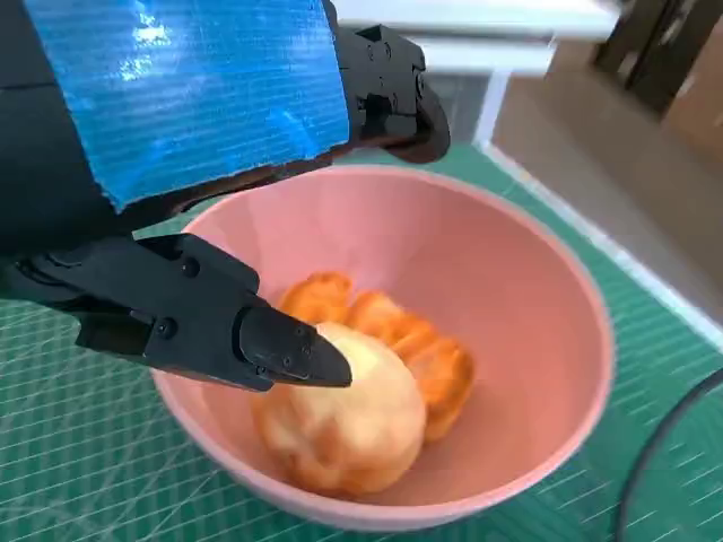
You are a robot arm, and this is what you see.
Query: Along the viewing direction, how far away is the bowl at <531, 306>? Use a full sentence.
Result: Seen from the camera, the bowl at <531, 306> lies at a depth of 0.237 meters.
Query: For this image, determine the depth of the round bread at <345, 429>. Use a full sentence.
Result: The range from the camera to the round bread at <345, 429> is 0.157 meters.
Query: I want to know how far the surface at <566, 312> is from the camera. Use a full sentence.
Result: Looking through the camera, the surface at <566, 312> is about 0.220 meters away.
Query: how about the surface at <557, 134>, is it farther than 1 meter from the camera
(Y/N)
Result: Y
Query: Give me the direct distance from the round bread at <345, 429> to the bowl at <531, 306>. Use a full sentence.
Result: Between the round bread at <345, 429> and the bowl at <531, 306>, the distance is 0.131 meters.
